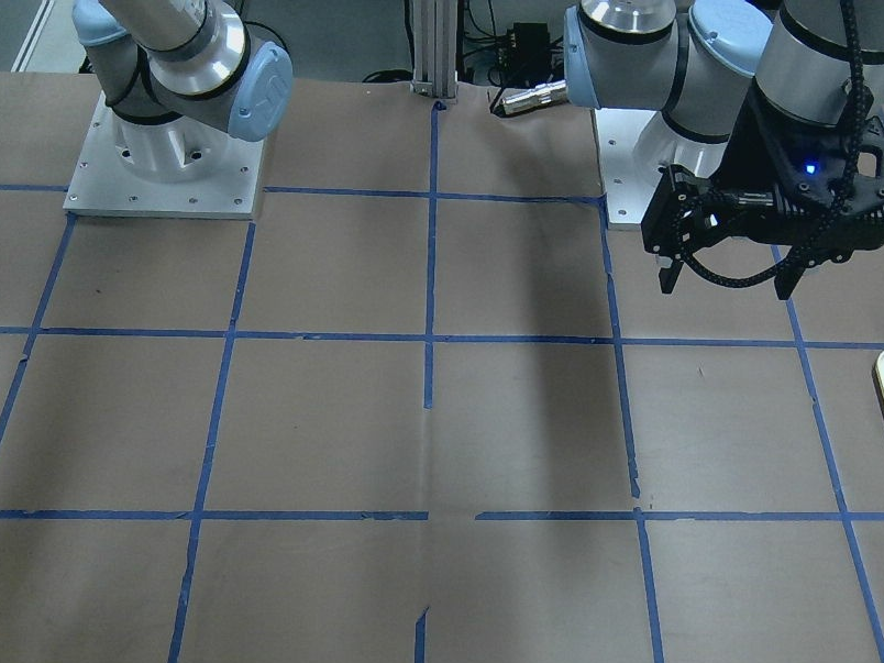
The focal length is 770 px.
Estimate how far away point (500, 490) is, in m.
0.87
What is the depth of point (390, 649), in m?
0.78
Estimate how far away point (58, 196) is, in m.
1.06
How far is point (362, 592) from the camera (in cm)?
80.2
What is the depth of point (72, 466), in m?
0.86
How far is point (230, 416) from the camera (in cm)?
90.2
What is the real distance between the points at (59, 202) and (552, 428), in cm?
74.3
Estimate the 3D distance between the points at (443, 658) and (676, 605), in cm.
25.2
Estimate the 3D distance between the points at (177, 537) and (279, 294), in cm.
33.6
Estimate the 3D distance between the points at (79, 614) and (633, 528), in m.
0.59
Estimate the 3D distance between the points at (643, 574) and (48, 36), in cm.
240.9
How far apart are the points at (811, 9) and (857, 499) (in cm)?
63.3
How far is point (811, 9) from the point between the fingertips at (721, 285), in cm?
23.0
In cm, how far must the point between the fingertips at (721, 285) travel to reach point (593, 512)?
34.4
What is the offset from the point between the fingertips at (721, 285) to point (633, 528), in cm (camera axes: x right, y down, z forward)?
-2.0, 23.3, 25.8
